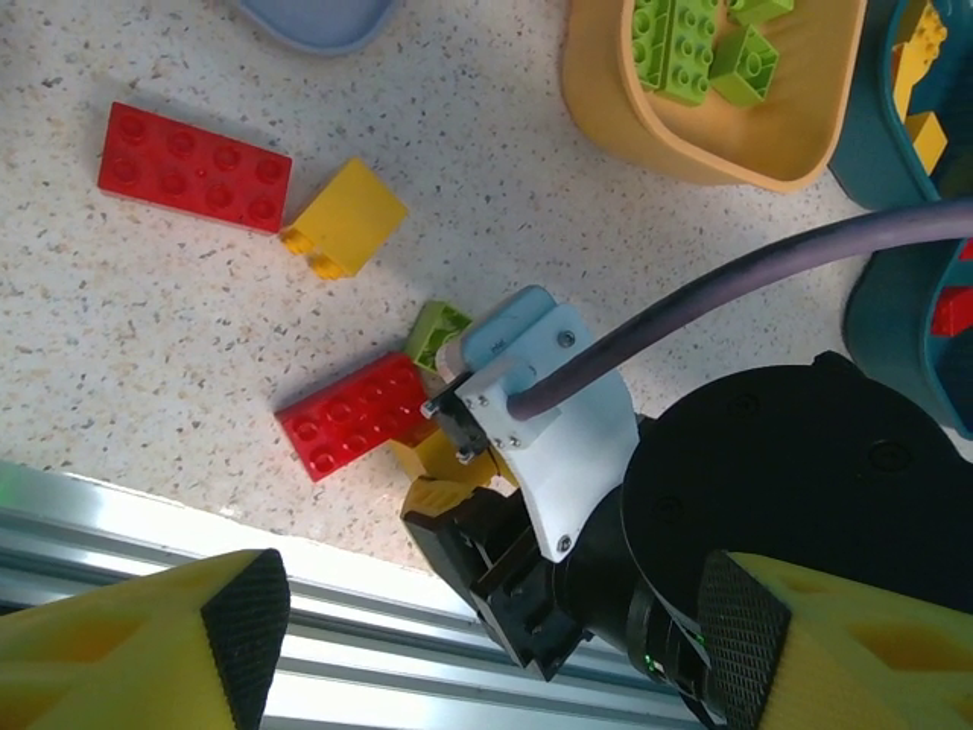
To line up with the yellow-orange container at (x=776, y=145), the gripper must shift right.
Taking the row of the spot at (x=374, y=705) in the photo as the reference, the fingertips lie above it.
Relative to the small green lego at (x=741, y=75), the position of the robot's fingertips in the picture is lower.
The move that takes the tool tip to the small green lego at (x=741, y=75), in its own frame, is 0.144 m to the right, 0.067 m up and 0.323 m forward.
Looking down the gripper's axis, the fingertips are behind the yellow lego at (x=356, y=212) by 0.173 m.
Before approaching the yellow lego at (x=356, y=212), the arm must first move 0.057 m to the left and 0.019 m up.
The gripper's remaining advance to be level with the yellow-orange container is 0.309 m.
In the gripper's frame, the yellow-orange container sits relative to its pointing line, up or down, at 0.030 m up.
